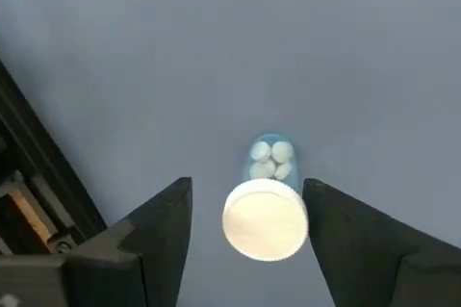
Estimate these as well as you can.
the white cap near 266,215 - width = 1.0 inches
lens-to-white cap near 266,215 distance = 3.7 inches
